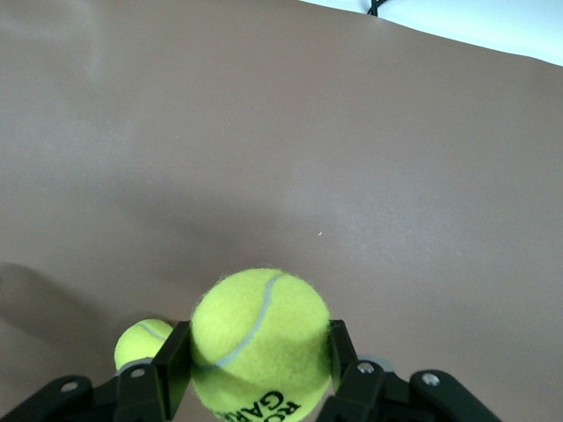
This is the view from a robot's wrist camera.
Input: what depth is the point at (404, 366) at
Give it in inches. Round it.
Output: Looks like 15 in.
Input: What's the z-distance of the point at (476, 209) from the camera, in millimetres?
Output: Maybe 390 mm.
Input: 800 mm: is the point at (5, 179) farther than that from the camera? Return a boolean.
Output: False
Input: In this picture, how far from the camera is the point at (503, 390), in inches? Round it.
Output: I'd say 15 in.
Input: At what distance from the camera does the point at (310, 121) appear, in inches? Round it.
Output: It's roughly 16 in from the lens.
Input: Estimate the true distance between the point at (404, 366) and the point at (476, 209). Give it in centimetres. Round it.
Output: Estimated: 20 cm.
